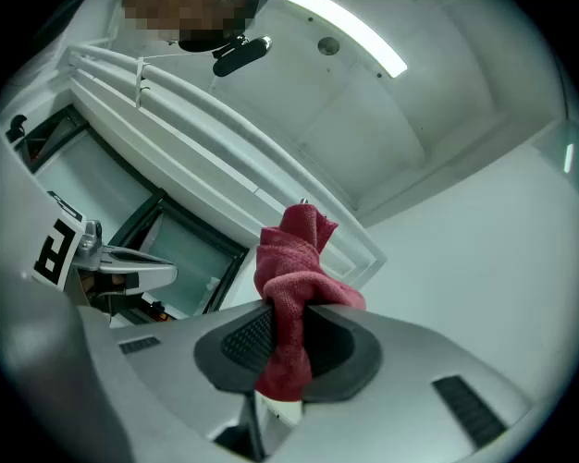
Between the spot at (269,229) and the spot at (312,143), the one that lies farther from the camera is the spot at (312,143).
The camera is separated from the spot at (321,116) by 1.1 metres.
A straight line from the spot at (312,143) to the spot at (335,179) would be 0.5 metres long.
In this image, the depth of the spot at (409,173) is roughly 1.3 metres.
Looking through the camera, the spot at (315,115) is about 1.1 metres away.
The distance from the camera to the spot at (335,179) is 1.6 metres.
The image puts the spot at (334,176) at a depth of 1.6 metres.
